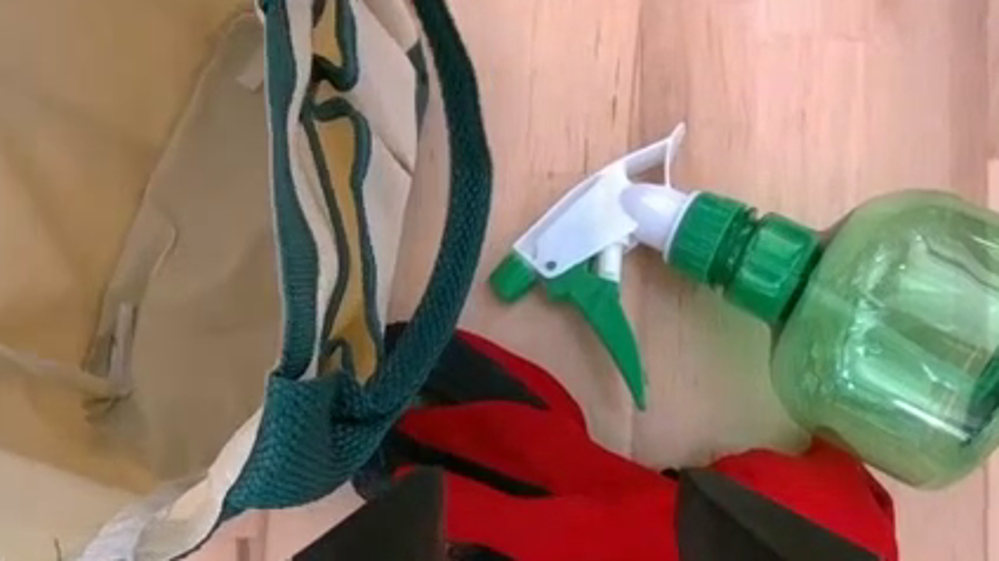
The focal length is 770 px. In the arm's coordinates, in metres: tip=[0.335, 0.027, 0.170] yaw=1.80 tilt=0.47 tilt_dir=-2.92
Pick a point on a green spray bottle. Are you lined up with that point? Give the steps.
Green spray bottle: pixel (915, 333)
Going straight down, the gripper lands at: (531, 489)
Gap right in the image: about 0.113 m
Gap up in the image: about 0.045 m
Image right, in the arm's axes = (cos(yaw), sin(yaw)) = (cos(1.80), sin(1.80)) = (-0.227, 0.974)
Image up, in the arm's axes = (-sin(yaw), cos(yaw)) = (-0.974, -0.227)
Move = gap right * image right + gap up * image up = 0.113 * (-0.227, 0.974) + 0.045 * (-0.974, -0.227) = (-0.069, 0.100) m
New position = tip + move = (0.335, 0.027) + (-0.069, 0.100) = (0.266, 0.127) m
Length of the move = sqrt((-0.069)^2 + 0.100^2) = 0.121 m
Lined up (within 0.02 m)? 0.121 >= 0.02, so no
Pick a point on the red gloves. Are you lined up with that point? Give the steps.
Red gloves: pixel (561, 522)
Going straight down, the gripper lands at: (531, 489)
Gap right in the image: about 0.008 m
Gap up in the image: about -0.009 m
Image right, in the arm's axes = (cos(yaw), sin(yaw)) = (cos(1.80), sin(1.80)) = (-0.227, 0.974)
Image up, in the arm's axes = (-sin(yaw), cos(yaw)) = (-0.974, -0.227)
Move = gap right * image right + gap up * image up = 0.008 * (-0.227, 0.974) + (-0.009) * (-0.974, -0.227) = (0.007, 0.010) m
New position = tip + move = (0.335, 0.027) + (0.007, 0.010) = (0.342, 0.037) m
Length of the move = sqrt(0.007^2 + 0.010^2) = 0.012 m
Lined up (within 0.02 m)? 0.012 < 0.02, so yes
